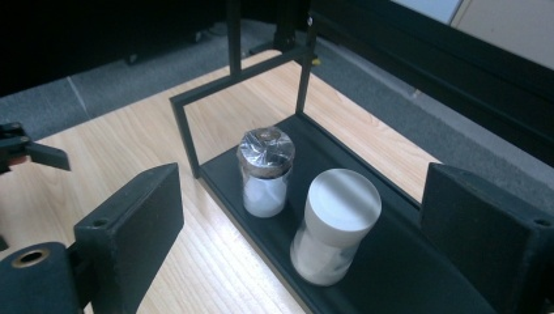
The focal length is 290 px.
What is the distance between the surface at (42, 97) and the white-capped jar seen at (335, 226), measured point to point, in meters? approximately 1.798 meters
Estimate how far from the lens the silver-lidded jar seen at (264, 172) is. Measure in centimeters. approximately 34.0 centimeters
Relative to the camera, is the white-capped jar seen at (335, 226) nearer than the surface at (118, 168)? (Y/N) Y
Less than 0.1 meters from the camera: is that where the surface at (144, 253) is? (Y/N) Y
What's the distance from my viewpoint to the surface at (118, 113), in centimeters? approximately 57.1 centimeters
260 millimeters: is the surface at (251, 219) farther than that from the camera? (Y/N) Y
